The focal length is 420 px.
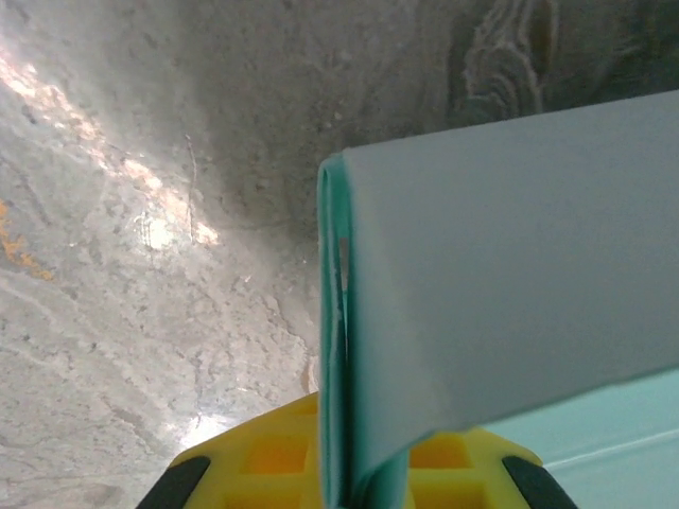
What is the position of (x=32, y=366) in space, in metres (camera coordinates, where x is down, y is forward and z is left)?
(0.027, 0.101, 0.077)

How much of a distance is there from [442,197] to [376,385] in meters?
0.029

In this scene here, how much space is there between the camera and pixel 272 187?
8.4cm

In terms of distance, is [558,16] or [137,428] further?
[137,428]

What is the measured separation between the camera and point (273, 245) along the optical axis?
0.095 meters

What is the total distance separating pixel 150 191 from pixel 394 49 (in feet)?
0.166

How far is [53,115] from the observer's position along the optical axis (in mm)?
64

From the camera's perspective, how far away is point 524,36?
0.245 ft

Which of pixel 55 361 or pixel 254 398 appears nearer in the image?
pixel 55 361

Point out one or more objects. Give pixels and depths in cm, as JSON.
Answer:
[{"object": "paper box", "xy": [509, 264], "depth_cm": 5.2}]

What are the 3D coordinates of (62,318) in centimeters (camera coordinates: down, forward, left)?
(1.4, 9.3, 6.4)

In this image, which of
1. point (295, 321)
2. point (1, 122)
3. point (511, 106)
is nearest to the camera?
point (1, 122)

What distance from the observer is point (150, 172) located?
0.074m

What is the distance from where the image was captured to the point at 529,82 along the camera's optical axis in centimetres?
8.2

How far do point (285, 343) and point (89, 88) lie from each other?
8.2 centimetres

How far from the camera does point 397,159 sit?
69mm

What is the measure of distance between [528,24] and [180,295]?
3.58 inches

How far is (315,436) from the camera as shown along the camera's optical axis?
69 mm
